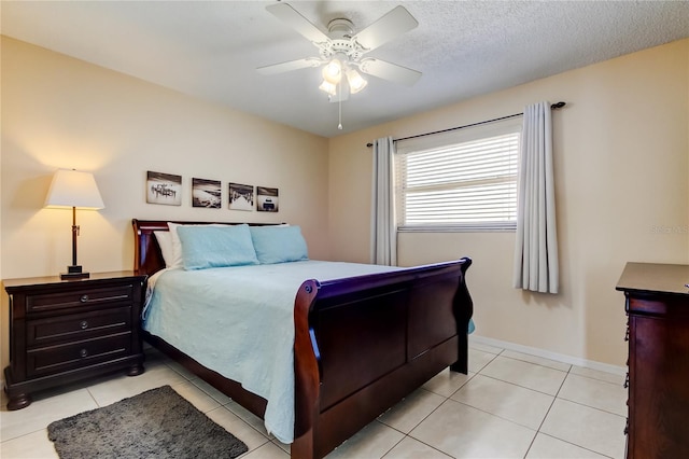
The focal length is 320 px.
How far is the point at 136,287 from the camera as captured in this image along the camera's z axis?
2.53 meters

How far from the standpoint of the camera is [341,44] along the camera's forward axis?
201cm

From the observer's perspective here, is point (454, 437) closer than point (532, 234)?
Yes

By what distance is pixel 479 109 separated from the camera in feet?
10.9

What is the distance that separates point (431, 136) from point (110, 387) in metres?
3.71

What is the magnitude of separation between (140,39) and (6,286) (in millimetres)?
1877

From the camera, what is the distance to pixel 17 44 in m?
2.36

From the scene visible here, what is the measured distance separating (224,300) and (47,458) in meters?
1.07

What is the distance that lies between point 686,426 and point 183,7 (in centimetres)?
309

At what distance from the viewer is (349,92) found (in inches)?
92.4

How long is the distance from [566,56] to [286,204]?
317cm

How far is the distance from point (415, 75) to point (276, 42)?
1043 mm

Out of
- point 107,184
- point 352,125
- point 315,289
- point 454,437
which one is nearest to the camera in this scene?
point 315,289

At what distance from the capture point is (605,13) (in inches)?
80.4

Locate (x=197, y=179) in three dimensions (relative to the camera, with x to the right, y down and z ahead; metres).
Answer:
(-1.52, -0.52, 3.34)

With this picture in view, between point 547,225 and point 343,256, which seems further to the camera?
point 343,256

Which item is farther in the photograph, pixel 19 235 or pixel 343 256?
pixel 343 256

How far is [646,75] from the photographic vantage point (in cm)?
247

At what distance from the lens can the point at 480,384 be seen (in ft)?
7.93

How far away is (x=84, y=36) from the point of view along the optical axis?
2.31 metres

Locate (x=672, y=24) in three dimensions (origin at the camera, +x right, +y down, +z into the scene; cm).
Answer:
(217, -136, 214)

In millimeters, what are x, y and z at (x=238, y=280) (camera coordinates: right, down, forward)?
(-678, 327, 2066)

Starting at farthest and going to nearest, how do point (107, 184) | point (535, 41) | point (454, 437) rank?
point (107, 184)
point (535, 41)
point (454, 437)
